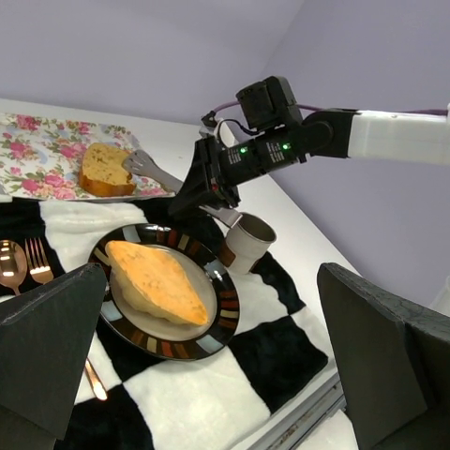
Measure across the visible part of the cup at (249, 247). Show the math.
Actual size ≈ 6.9 cm
Edges: (228, 230), (261, 257)
Size in the image = √((261 - 228)² + (257 - 230)²) = 43 px
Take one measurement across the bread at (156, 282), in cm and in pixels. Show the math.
Actual size ≈ 8.1 cm
Edges: (146, 312), (167, 253)
Size in the image = √((167 - 146)² + (312 - 253)²) = 63 px
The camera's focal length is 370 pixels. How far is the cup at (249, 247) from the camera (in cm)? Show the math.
Distance = focal length · actual size / size in the image = 370 · 6.9 / 43 = 59.4 cm
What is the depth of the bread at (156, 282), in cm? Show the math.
Distance = focal length · actual size / size in the image = 370 · 8.1 / 63 = 47.6 cm
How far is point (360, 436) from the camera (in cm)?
10.9
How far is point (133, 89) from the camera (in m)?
0.814
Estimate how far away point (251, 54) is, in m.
0.948
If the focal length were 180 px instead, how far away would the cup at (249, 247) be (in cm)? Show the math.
Distance = focal length · actual size / size in the image = 180 · 6.9 / 43 = 28.9 cm
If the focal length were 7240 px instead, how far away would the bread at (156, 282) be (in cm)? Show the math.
Distance = focal length · actual size / size in the image = 7240 · 8.1 / 63 = 930.9 cm
